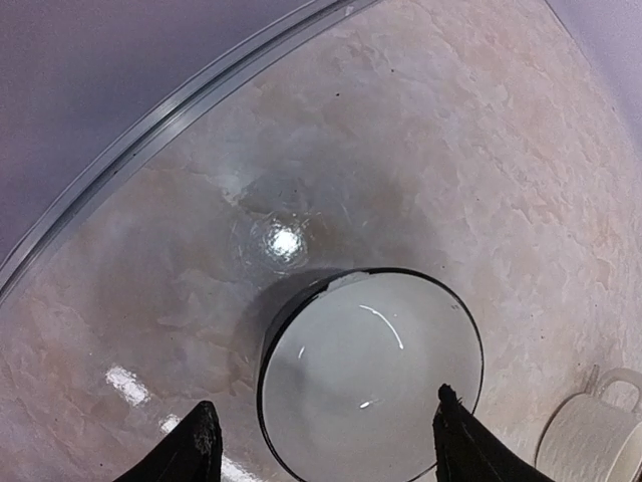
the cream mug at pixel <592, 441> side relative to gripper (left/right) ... right
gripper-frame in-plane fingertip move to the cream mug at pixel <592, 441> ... right by 23 centimetres, then down by 16 centimetres
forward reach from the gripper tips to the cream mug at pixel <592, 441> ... 5 centimetres
